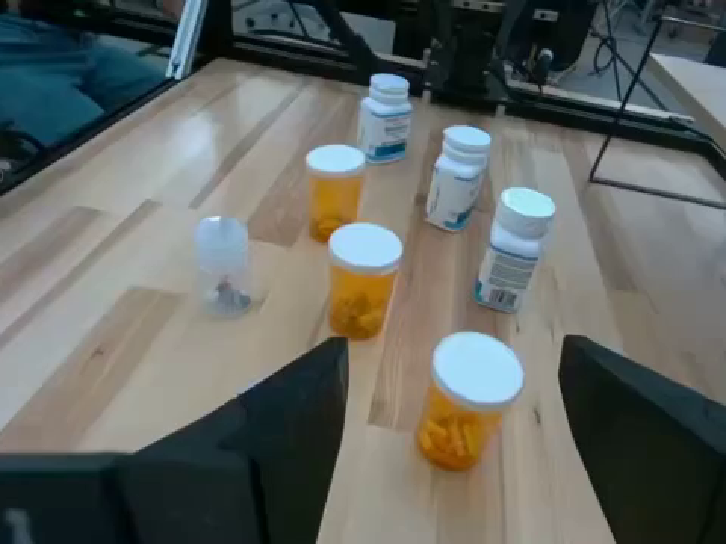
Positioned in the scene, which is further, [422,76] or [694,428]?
[422,76]

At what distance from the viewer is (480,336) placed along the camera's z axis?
252 mm

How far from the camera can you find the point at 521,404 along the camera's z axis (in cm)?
30.1

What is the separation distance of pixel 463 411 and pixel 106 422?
0.612ft

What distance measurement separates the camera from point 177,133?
53.2 cm

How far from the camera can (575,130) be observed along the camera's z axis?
686 millimetres

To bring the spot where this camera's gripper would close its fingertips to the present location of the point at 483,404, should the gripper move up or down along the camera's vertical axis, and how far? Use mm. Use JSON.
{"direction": "down", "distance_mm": 41}

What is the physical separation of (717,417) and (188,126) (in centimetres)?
56.6

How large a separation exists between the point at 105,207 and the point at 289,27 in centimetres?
52.3

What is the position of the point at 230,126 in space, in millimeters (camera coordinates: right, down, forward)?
(-144, -161, 561)

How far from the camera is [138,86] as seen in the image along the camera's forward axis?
24.28 inches

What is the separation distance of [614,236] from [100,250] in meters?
0.451

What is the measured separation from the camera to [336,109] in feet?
2.097

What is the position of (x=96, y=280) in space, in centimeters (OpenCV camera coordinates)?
(-18.0, 0.6, 35.2)

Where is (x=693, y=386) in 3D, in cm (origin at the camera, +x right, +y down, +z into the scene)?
(23.4, 8.1, 32.4)

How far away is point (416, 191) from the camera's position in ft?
1.628

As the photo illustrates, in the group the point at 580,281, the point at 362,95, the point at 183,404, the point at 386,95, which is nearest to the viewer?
the point at 183,404

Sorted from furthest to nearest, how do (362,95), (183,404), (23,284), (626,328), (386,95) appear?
(362,95), (386,95), (626,328), (23,284), (183,404)

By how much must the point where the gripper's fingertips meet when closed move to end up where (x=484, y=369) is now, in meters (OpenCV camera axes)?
(0.037, 0.028, 0.124)

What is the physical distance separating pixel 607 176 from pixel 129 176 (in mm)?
523

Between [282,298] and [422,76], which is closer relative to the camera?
[282,298]

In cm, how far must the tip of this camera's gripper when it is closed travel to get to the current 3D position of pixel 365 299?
20.2

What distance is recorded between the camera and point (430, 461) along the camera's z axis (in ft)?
0.872

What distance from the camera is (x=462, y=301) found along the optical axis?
0.372m

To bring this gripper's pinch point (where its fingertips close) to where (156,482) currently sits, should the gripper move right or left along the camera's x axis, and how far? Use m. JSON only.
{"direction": "left", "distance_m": 0.039}

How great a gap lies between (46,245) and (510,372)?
0.336 meters

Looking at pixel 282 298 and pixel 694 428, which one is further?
pixel 282 298
